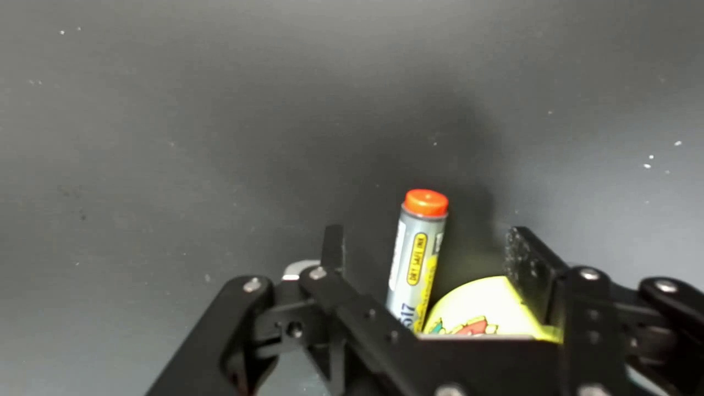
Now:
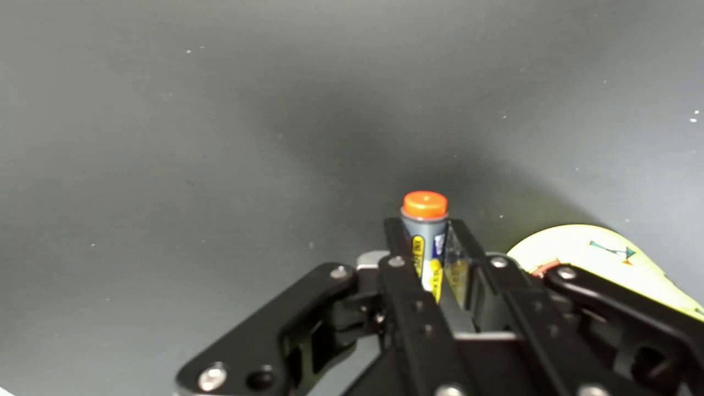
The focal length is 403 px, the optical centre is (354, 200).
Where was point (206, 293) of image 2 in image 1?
[81, 325]
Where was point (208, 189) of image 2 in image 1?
[84, 201]
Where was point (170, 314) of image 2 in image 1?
[37, 346]
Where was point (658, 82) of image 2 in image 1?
[605, 122]
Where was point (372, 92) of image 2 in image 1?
[281, 103]
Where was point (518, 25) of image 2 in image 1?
[451, 41]
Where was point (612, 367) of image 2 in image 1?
on the gripper
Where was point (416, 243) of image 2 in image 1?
moved
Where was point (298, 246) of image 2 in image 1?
[191, 277]
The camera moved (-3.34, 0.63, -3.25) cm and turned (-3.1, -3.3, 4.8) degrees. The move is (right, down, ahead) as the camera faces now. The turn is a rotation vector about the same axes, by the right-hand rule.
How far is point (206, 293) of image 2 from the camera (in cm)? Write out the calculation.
Same point in image 1: (81, 325)
Lens distortion: small
Without the rotation = (81, 325) rotated by (3.1, 3.3, -4.8) degrees = (127, 318)
Disparity in x = 127 − 206 = -79 px
Pixels from centre = 127 − 354 = -227 px
Depth = (focal length × move right − pixels from centre × move ahead) ÷ disparity = (403 × (-3.34) − (-227) × (-3.25)) ÷ (-79) = (-1346.02 − 737.75) ÷ (-79) = -2083.77 ÷ (-79) = 26.4 cm
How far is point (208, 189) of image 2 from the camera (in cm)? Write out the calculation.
Same point in image 1: (84, 201)
Lens distortion: small
Without the rotation = (84, 201) rotated by (3.1, 3.3, -4.8) degrees = (117, 200)
Disparity in x = 117 − 208 = -91 px
Pixels from centre = 117 − 354 = -237 px
Depth = (focal length × move right − pixels from centre × move ahead) ÷ disparity = (403 × (-3.34) − (-237) × (-3.25)) ÷ (-91) = (-1346.02 − 770.25) ÷ (-91) = -2116.27 ÷ (-91) = 23.3 cm
